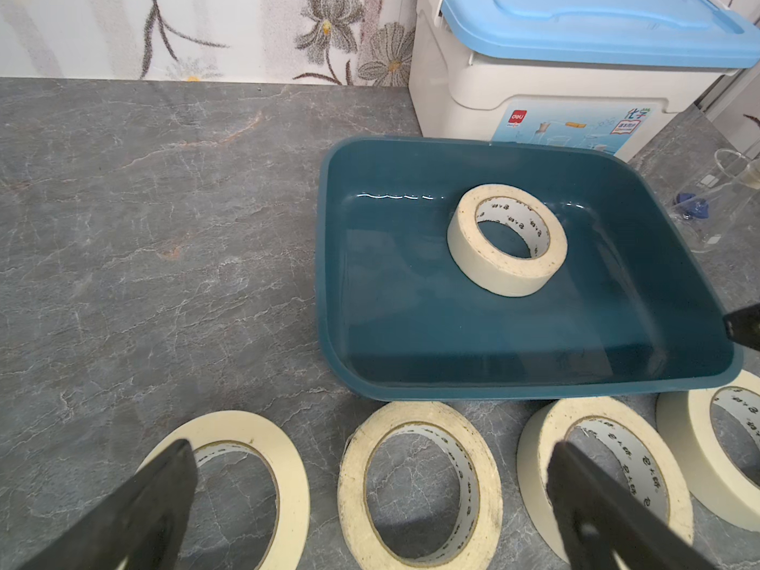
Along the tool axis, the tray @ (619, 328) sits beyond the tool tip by 9.2 in.
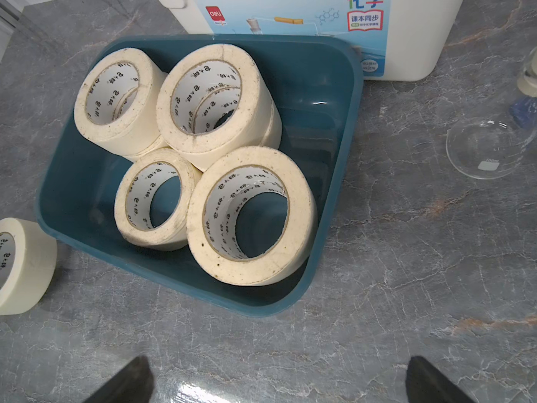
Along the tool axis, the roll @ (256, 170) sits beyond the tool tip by 6.6 in.
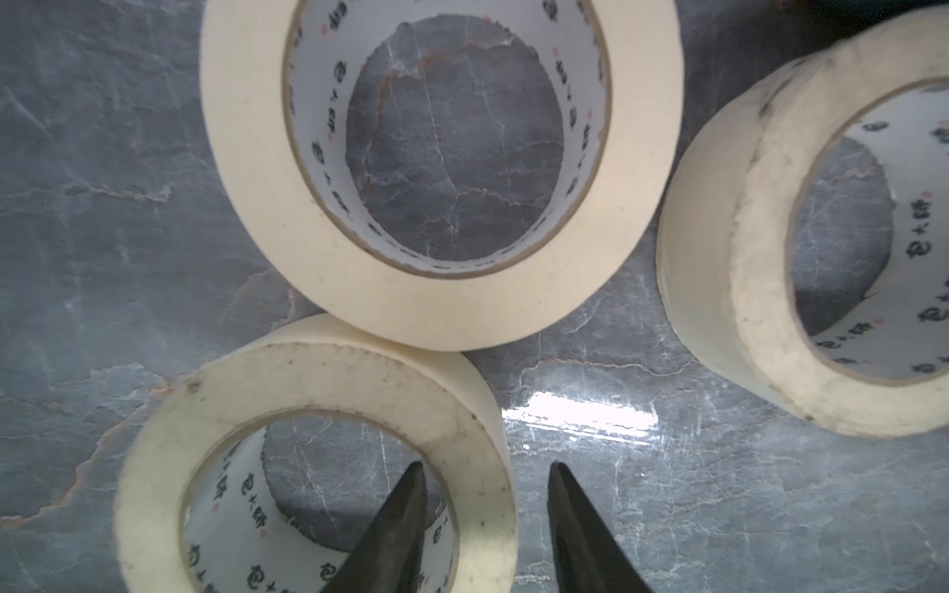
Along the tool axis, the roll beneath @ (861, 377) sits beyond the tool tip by 0.6 in.
